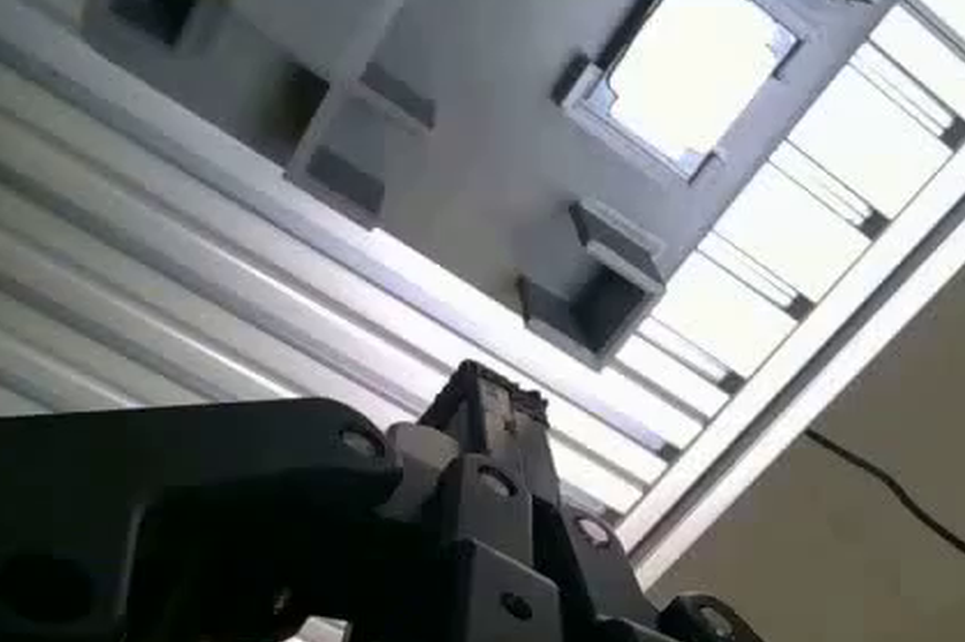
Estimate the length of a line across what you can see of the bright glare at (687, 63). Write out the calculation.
Physical span ≈ 4.1 cm
Edge pixels: (643, 30), (744, 106)
Apparent span = sqrt((744 - 643)^2 + (106 - 30)^2) = 126 px
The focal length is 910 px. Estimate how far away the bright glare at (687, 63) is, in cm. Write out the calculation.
Distance = focal length * physical span / apparent span = 910 * 4.1 / 126 = 29.6 cm
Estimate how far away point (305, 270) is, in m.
0.344
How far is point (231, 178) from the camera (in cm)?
32.5
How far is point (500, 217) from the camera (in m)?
0.328
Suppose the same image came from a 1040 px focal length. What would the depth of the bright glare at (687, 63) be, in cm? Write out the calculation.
Distance = focal length * physical span / apparent span = 1040 * 4.1 / 126 = 33.8 cm
